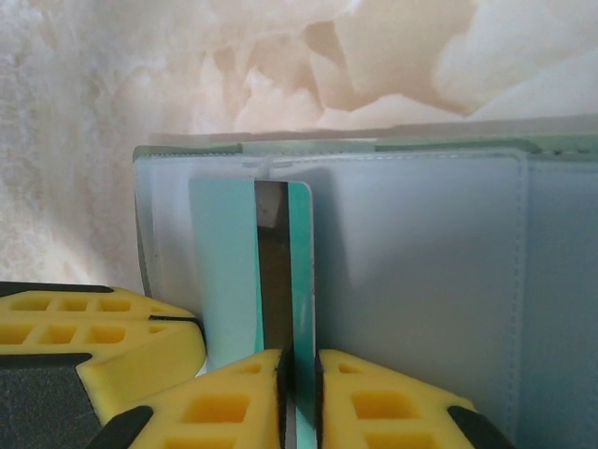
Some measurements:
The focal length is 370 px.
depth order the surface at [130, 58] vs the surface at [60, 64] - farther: The surface at [60, 64]
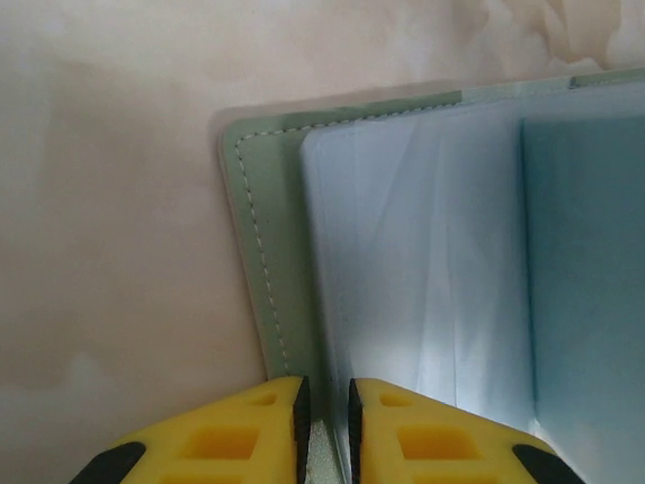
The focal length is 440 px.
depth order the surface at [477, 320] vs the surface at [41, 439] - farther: The surface at [477, 320]
